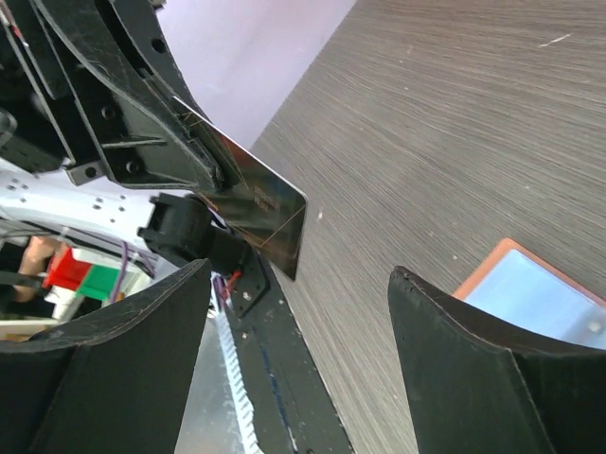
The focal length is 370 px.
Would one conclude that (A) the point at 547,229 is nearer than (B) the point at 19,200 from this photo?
Yes

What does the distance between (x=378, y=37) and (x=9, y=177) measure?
20.70 inches

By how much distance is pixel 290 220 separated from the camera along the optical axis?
0.16m

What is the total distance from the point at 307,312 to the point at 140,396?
336 mm

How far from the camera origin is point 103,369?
71 millimetres

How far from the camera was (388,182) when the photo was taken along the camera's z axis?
40.6cm

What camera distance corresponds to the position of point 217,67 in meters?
0.69

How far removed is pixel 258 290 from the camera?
0.49 m

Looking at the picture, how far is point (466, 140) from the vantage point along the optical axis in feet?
1.15

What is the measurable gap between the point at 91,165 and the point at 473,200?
0.29 m

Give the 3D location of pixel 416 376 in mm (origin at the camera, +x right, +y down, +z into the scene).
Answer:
(34, 46, 112)

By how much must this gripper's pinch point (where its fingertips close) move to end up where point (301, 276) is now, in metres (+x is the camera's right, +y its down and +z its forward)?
(-0.001, 0.043, 0.300)

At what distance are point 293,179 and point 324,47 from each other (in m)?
0.28

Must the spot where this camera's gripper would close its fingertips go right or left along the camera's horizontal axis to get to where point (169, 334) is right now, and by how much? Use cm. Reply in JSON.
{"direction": "left", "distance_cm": 3.6}

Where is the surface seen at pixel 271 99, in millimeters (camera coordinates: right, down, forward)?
(-67, -258, 753)

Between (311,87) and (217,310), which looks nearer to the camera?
(217,310)

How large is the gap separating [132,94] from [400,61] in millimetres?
409

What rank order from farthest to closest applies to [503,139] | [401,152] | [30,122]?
[401,152]
[503,139]
[30,122]

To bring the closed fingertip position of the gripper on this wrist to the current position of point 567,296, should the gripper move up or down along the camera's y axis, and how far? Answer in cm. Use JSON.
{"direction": "down", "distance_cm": 2.7}

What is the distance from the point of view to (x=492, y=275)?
0.906ft

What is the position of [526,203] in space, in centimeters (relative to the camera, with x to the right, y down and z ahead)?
(17.2, -1.8, 28.4)

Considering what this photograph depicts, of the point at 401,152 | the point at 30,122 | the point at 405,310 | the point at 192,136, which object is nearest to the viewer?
the point at 405,310

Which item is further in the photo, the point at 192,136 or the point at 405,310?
the point at 192,136

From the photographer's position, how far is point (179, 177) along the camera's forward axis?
0.18 meters

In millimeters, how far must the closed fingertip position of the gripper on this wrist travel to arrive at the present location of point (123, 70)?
121

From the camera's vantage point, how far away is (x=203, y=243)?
1.628 ft

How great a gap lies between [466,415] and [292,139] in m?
0.57
